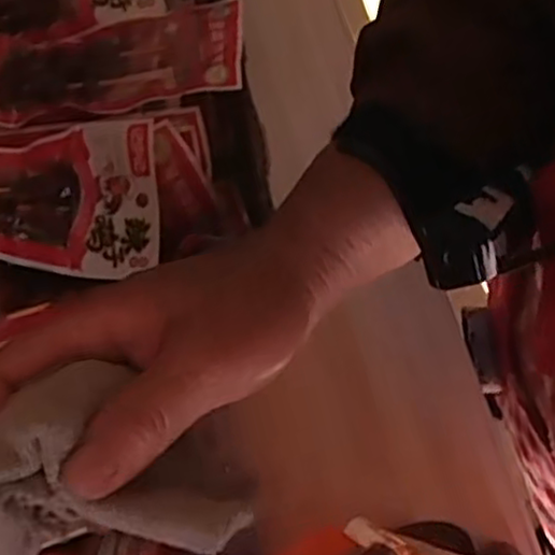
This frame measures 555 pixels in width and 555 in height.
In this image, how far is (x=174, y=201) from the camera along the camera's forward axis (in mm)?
419

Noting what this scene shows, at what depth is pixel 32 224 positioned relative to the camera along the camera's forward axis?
405 millimetres

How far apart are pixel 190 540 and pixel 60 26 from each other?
1.106 ft

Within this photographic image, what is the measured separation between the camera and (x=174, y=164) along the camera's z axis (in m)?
0.41

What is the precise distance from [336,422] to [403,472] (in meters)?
0.07

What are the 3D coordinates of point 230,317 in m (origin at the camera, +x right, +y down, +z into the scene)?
(-0.017, 0.014, 0.274)

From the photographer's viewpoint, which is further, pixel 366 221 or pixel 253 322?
pixel 366 221

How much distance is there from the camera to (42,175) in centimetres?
40.5

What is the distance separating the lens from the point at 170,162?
0.41 meters

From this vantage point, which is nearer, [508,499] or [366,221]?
[366,221]

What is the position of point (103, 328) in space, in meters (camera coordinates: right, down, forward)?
(-0.063, 0.018, 0.278)

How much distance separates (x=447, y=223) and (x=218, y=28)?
0.681 feet

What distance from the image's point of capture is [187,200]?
0.42 meters

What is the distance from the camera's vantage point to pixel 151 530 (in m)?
0.25

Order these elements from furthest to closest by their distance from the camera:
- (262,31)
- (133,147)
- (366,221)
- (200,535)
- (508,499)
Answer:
(508,499) > (262,31) > (133,147) > (366,221) > (200,535)

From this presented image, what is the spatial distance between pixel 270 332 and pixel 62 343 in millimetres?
74

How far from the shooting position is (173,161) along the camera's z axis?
0.41m

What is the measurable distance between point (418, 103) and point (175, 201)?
0.508 feet

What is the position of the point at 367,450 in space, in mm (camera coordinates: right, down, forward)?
(75, 142, 647)

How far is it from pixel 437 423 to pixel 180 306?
424 mm

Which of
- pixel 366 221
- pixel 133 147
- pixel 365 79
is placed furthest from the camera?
pixel 133 147

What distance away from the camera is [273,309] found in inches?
11.16
